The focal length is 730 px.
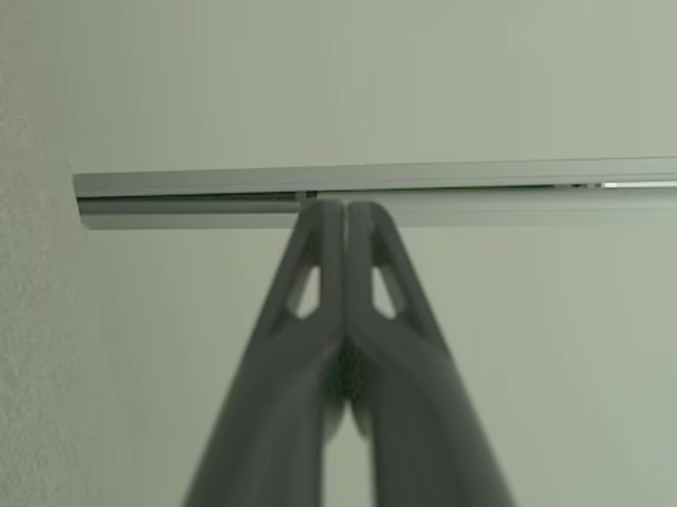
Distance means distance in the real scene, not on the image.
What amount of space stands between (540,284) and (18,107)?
60.7 centimetres

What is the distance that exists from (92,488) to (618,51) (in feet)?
1.868

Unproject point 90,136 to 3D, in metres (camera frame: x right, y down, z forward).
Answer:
(-0.243, -0.117, 0.715)

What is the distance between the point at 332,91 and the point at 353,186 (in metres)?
0.102

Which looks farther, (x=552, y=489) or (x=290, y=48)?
(x=552, y=489)

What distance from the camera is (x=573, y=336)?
0.842 m

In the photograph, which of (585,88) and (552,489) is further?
(552,489)

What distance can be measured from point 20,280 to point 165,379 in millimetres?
552

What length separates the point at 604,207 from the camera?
0.756 meters

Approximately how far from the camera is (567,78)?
26.83 inches

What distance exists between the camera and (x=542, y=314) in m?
0.828

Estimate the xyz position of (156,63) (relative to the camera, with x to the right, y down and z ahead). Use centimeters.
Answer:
(-17.0, -18.0, 67.6)

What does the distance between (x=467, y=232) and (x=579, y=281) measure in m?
0.142

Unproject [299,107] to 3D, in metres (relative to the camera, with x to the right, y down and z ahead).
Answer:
(-0.037, -0.143, 0.699)

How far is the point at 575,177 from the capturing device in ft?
2.404

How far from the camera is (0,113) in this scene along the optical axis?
1.059 ft

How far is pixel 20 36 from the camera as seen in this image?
0.346 metres

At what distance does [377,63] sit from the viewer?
675mm

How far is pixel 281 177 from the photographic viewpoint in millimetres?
735

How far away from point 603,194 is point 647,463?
0.389m
